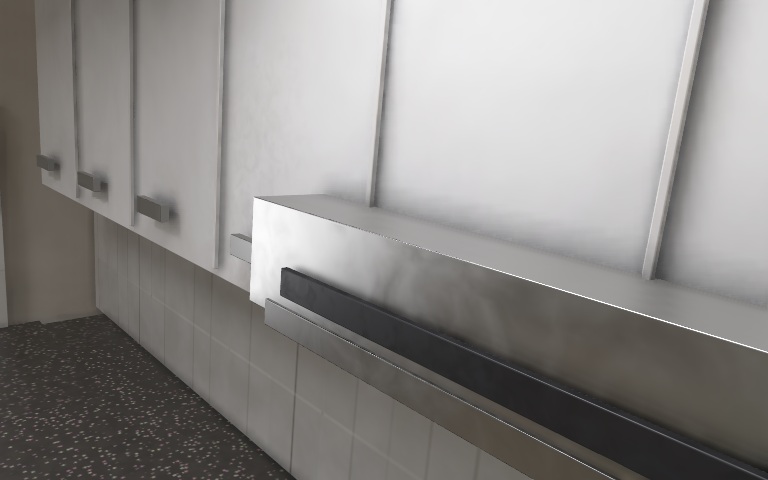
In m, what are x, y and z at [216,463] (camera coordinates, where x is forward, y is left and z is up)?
(1.621, 0.480, -0.640)

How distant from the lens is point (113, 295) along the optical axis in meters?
2.519

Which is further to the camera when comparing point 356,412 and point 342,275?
point 356,412

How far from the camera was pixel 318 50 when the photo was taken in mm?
892

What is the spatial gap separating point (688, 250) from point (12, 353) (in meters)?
2.403

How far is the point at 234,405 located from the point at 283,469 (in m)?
0.292

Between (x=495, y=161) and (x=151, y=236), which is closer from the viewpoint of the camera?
(x=495, y=161)

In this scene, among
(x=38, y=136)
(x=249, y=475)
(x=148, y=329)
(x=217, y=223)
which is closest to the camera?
(x=217, y=223)

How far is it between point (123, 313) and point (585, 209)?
231.1 centimetres

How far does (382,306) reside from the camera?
0.647 meters

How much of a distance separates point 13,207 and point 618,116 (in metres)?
2.597

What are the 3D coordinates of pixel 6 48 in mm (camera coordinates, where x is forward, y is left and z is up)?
(2284, 1523, 773)

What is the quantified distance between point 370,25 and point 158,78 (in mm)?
724

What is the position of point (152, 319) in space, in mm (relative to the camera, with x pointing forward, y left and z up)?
(2223, 909, -312)

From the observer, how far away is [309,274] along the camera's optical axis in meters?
0.742

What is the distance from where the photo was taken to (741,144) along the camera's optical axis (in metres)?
0.492

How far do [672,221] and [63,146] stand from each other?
1.927m

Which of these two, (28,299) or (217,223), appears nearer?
(217,223)

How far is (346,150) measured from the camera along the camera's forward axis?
0.865 m

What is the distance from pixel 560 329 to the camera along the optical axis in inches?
19.21

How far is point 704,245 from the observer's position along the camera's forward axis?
52.0cm

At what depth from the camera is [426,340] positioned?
1.908 feet

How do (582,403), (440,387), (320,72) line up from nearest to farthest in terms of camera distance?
(582,403)
(440,387)
(320,72)
